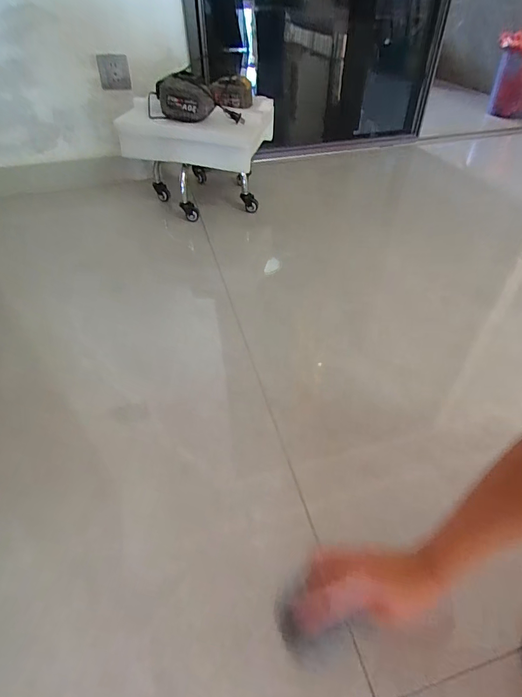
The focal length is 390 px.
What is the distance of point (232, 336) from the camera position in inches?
30.94

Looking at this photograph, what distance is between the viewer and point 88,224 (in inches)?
50.87

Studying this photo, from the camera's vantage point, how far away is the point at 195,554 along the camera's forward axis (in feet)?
1.62

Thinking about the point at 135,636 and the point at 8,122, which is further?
the point at 8,122

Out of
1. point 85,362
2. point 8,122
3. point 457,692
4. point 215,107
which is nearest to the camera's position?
point 457,692

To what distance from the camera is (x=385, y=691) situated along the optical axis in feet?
1.32

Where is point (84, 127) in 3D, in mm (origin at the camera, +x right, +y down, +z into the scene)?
(-564, -704, 1247)

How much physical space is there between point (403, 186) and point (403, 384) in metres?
1.07

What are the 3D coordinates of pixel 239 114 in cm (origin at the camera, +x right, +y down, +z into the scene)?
(-5.6, -61.4, 102.8)

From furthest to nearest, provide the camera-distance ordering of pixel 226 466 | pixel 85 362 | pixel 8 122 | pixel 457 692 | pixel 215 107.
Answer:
1. pixel 8 122
2. pixel 215 107
3. pixel 85 362
4. pixel 226 466
5. pixel 457 692

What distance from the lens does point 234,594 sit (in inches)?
18.30

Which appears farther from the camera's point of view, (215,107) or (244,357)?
(215,107)

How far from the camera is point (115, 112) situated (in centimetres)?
123.7

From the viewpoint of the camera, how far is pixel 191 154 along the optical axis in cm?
101.2

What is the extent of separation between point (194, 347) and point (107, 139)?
92.0cm

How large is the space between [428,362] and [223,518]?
46.5 centimetres

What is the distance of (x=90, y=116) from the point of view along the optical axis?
48.77 inches

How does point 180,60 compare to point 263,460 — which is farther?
point 180,60

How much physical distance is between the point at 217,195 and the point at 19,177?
0.62m

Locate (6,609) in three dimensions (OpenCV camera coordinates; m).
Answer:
(-0.294, 0.301, 0.452)

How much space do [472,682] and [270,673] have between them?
8.39 inches

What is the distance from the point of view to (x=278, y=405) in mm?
655

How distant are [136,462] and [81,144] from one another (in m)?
1.13
